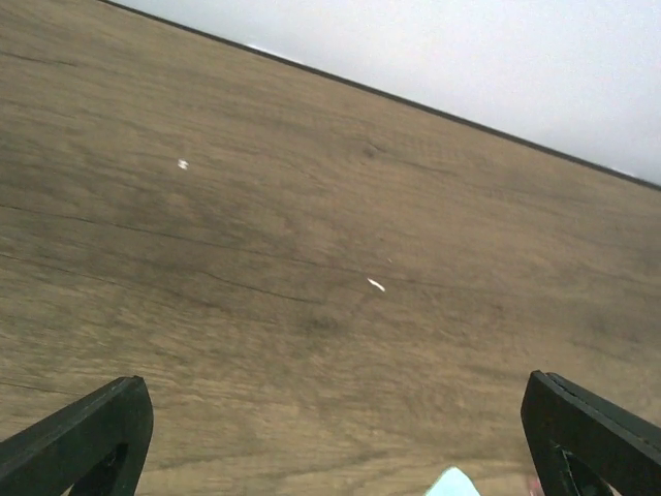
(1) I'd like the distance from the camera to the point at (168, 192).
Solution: 12.1 inches
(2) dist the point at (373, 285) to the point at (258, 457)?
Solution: 6.0 inches
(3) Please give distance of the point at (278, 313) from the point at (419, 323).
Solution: 4.6 inches
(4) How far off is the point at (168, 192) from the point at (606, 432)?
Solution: 12.0 inches
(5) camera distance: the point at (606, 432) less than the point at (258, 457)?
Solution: Yes
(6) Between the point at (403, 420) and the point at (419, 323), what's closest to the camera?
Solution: The point at (403, 420)
